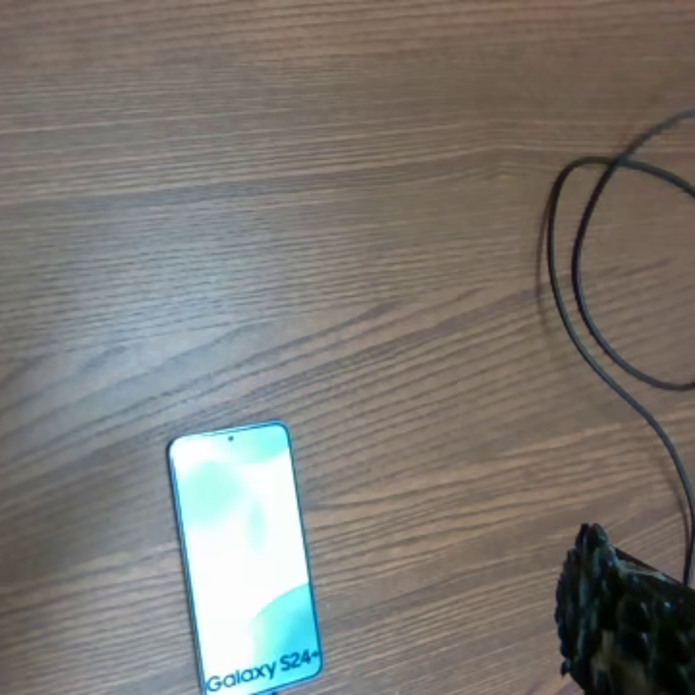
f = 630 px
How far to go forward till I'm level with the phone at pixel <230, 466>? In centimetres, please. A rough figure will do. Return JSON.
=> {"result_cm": 24}
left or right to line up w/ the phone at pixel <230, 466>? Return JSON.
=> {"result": "left"}
